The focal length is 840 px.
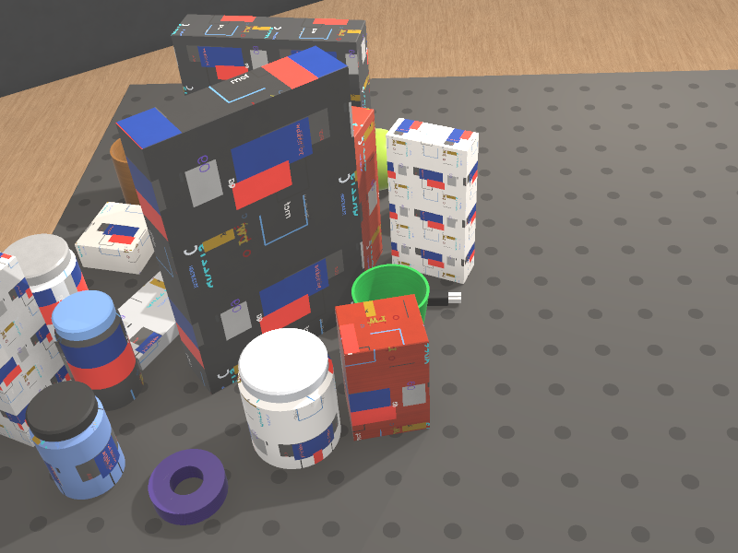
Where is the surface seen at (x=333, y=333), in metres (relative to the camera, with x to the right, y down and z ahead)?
(-0.040, 0.064, 0.944)

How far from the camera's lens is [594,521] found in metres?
0.752

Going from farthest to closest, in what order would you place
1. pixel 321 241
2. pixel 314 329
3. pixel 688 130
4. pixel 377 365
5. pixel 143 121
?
pixel 688 130, pixel 314 329, pixel 321 241, pixel 377 365, pixel 143 121

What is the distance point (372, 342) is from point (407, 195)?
24.0cm

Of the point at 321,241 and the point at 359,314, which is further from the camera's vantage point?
the point at 321,241

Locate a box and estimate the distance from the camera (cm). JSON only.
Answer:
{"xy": [385, 366], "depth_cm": 76.6}

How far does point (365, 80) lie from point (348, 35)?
67 millimetres

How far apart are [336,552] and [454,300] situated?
1.090 ft

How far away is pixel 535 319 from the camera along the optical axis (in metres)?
0.942

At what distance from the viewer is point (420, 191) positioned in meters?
0.926

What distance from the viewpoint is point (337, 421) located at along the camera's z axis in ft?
2.660

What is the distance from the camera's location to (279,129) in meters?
0.752

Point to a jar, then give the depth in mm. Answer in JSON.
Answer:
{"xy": [290, 397], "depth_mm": 740}

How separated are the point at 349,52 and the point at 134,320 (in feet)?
1.255

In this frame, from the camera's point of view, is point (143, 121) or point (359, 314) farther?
point (359, 314)

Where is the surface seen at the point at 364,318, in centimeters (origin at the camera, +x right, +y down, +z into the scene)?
(-0.4, 3.9, 77.9)

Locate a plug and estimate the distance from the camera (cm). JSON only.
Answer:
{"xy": [443, 298], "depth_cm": 95.7}

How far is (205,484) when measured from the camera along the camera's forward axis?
782 mm

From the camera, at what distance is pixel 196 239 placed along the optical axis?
76.1 cm

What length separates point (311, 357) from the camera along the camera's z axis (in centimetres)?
76.5
